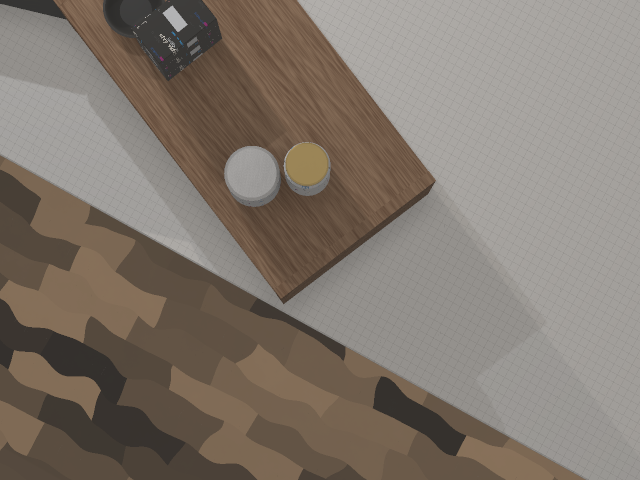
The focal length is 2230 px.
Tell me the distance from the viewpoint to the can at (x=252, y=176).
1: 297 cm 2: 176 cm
1
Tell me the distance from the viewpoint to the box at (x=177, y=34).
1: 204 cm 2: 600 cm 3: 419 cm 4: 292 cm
4
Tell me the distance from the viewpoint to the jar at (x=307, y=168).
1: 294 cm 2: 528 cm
1
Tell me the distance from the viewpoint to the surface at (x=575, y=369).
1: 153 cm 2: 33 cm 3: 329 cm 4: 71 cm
3
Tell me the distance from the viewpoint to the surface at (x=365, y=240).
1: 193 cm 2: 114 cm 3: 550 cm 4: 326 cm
4
